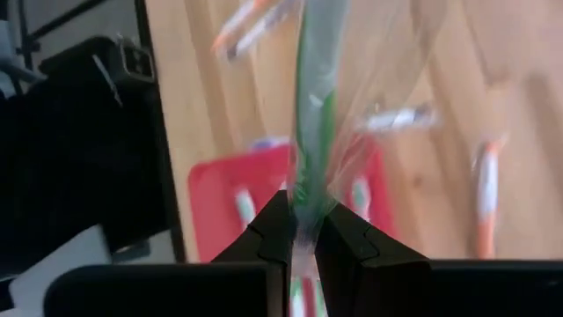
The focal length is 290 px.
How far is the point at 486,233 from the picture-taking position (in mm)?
248

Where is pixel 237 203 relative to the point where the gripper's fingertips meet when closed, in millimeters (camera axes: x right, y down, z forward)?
(-61, 38, 228)

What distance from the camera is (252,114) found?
33.9 cm

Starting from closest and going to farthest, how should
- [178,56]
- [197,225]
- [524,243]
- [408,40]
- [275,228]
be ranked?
[275,228], [524,243], [408,40], [197,225], [178,56]

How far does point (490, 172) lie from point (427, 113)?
2.92 inches

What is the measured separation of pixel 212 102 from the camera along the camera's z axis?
36.0 cm

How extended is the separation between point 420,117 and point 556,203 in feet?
0.417

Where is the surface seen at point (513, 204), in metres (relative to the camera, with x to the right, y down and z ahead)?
(0.202, 0.042, 0.245)

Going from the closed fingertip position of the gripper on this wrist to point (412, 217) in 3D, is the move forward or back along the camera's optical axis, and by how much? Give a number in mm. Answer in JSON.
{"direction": "forward", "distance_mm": 164}

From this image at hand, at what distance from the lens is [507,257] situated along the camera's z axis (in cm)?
24.5

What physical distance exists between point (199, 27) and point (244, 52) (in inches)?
3.16

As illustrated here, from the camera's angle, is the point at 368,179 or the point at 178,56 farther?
the point at 178,56

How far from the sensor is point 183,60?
37.9 cm

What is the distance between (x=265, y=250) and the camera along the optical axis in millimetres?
63

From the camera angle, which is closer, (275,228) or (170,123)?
(275,228)

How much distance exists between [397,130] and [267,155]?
0.136 m

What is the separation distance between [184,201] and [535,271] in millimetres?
372

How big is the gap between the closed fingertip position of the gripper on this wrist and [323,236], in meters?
0.026

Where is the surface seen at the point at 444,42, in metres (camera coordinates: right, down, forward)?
(0.157, -0.107, 0.270)

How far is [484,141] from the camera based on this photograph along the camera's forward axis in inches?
10.05

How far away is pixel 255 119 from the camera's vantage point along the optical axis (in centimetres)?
33.7

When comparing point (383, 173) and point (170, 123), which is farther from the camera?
point (170, 123)

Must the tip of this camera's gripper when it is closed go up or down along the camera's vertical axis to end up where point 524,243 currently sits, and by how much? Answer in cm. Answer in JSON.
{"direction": "down", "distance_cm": 5.6}

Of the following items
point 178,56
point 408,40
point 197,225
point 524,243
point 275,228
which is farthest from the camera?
point 178,56

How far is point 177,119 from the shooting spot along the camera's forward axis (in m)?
0.379

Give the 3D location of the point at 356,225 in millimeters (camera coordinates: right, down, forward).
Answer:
(20, 18, 75)

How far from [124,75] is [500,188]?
16.32 inches
